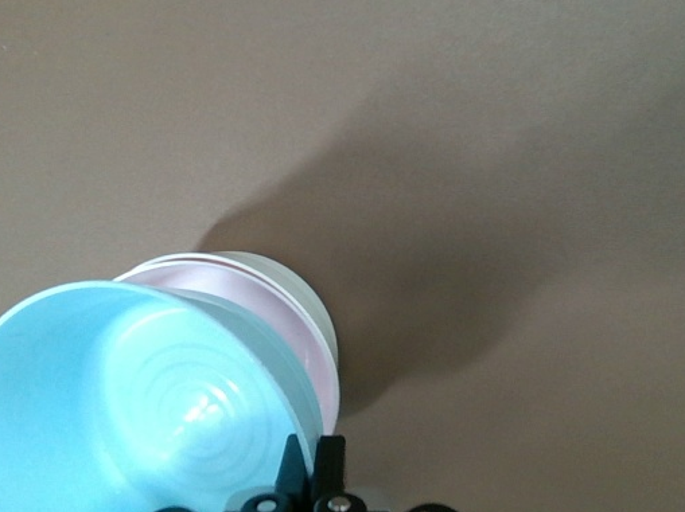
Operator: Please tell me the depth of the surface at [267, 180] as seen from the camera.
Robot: 0.246 m
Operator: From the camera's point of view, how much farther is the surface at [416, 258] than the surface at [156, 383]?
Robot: 0.057 m
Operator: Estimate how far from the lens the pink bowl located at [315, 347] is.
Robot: 0.204 m
